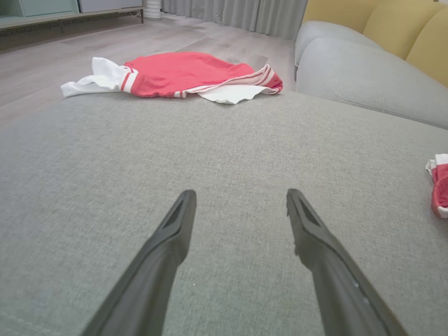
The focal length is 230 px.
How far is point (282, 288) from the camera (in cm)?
15.9
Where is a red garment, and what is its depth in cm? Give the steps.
Position in the image: (172, 75)
Endpoints: (126, 75), (276, 75)
Size in pixels = 276 - 126 = 150 px
Actual size ≈ 23.6 cm
Distance = focal length * actual size / size in pixels = 230 * 23.6 / 150 = 36.2 cm
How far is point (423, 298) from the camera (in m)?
0.164
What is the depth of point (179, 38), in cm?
222.6
